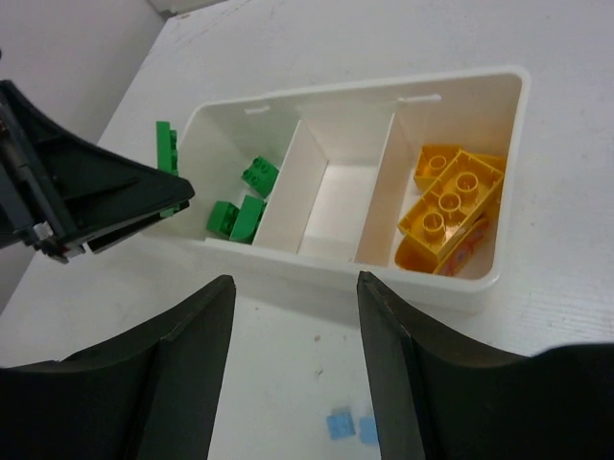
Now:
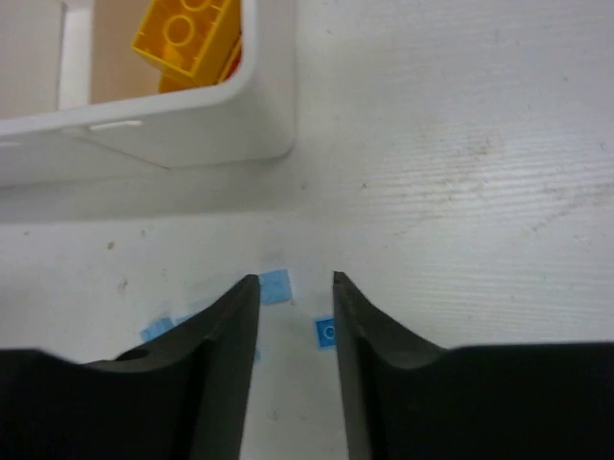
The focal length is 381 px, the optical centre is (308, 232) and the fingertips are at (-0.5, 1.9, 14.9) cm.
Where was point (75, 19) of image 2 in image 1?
[332, 172]
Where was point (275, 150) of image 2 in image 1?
[474, 309]
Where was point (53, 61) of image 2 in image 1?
[311, 199]
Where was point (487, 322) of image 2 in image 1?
out of view
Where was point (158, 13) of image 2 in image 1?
[421, 206]
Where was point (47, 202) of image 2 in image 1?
[278, 290]
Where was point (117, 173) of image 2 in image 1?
[338, 287]
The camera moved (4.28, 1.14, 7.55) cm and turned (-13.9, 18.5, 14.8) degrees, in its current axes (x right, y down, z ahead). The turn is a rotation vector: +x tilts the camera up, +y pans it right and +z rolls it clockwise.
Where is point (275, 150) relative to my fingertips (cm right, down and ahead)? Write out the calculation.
In image 1: (474, 309)
Lens distortion: small
Without the rotation = (474, 309) rotated by (13.9, -18.5, -14.8) degrees = (343, 188)
Shift in x = 343 − 275 = 68 px
Pixels from centre = 343 − 308 = 35 px
Depth = (focal length × move right − pixels from centre × move ahead) / shift = (381 × 4.28 − 35 × 7.55) / 68 = (1630.68 − 264.25) / 68 = 1366.43 / 68 = 20.1 cm
Right of the camera = (x − centre x) × depth / focal length = (275 − 308) × 20.1 / 381 = -1.7 cm
Down from the camera = (y − centre y) × depth / focal length = (150 − 232) × 20.1 / 381 = -4.3 cm
Offset = (right, down, depth) − fingertips = (-1.7, -4.3, 20.1) − (-0.5, 1.9, 14.9) = (-1.2, -6.2, 5.2) cm
If I closed now, would that point be between the fingertips? no
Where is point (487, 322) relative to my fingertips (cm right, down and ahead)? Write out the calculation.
In image 1: out of view, so can't triangulate
Estimated depth ≈ 18.1 cm
Right of the camera = (x − centre x) × depth / focal length = (487 − 308) × 18.1 / 381 = 8.5 cm
Down from the camera = (y − centre y) × depth / focal length = (322 − 232) × 18.1 / 381 = 4.3 cm
Offset = (right, down, depth) − fingertips = (8.5, 4.3, 18.1) − (-0.5, 1.9, 14.9) = (9.0, 2.4, 3.2) cm
If I closed now, would that point be between the fingertips? no
